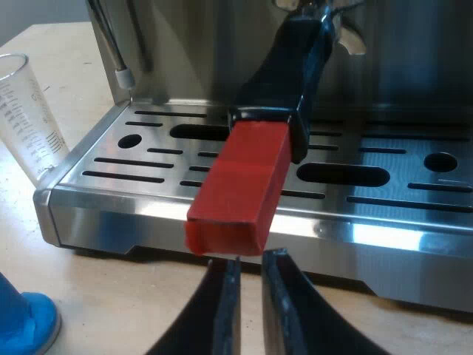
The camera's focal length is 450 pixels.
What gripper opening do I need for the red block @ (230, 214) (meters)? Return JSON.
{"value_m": 0.023}
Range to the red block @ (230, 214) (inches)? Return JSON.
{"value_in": 4.9}
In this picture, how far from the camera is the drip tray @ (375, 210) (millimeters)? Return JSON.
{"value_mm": 255}
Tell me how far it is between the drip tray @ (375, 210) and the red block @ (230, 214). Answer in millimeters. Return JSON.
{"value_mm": 152}
